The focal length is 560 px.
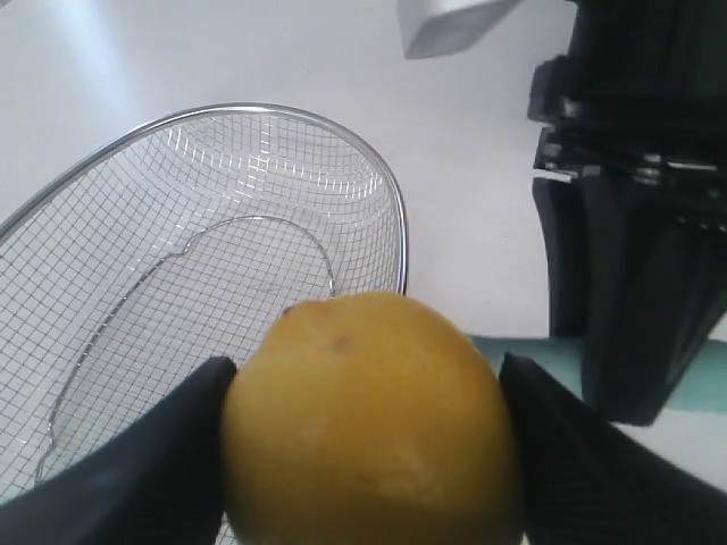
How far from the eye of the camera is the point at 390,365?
91mm

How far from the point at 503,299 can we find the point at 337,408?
265mm

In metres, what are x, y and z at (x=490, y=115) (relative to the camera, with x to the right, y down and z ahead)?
(0.101, -0.103, 0.439)

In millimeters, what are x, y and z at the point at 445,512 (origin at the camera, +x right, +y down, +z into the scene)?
(12, 38, 81)

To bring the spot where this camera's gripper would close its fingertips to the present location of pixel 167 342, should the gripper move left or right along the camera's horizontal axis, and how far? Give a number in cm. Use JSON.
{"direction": "left", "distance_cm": 11.3}

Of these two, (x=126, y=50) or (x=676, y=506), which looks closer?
(x=676, y=506)

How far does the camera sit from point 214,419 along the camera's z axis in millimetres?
97

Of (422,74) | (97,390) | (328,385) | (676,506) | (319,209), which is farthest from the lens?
(422,74)

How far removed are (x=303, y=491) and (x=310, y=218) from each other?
0.29 m

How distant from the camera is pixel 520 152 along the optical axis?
0.41 m

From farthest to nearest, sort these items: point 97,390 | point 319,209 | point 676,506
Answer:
1. point 319,209
2. point 97,390
3. point 676,506

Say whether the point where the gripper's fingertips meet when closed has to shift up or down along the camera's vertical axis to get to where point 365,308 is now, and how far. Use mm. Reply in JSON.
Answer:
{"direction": "up", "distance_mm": 21}

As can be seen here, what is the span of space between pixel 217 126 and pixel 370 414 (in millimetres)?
307

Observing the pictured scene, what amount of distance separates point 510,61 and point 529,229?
186 millimetres

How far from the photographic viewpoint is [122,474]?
7.4 cm

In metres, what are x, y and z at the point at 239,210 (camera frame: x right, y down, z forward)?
(-0.082, -0.024, 0.374)

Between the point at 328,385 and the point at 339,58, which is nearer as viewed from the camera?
the point at 328,385

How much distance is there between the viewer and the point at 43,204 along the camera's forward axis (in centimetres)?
30.4

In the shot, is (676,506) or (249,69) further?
(249,69)

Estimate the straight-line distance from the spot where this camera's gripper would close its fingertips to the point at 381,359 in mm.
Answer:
31

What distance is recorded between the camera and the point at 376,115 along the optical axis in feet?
1.46

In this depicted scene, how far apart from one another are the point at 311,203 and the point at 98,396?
0.548 ft

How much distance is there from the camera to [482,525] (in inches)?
3.34

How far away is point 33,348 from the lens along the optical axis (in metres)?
0.31

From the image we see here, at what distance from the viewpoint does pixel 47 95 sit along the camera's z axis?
0.47 metres

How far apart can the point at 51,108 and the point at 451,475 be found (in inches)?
18.95

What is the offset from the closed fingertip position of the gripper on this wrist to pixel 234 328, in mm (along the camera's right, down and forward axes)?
(-75, 15, 205)
